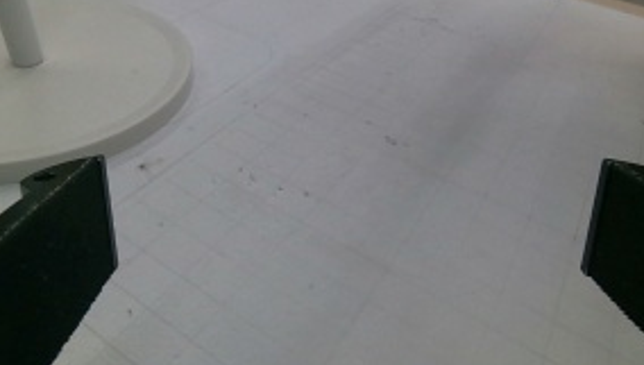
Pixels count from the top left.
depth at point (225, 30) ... 0.401 m
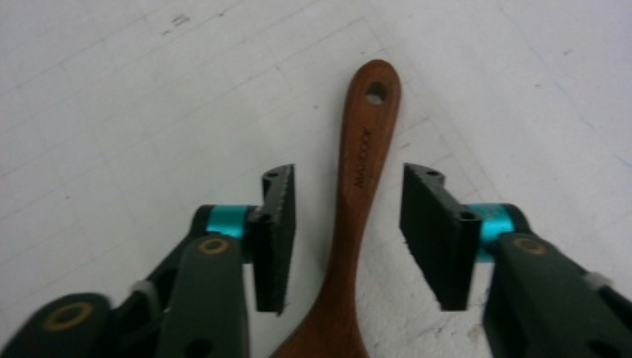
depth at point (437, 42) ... 0.151 m
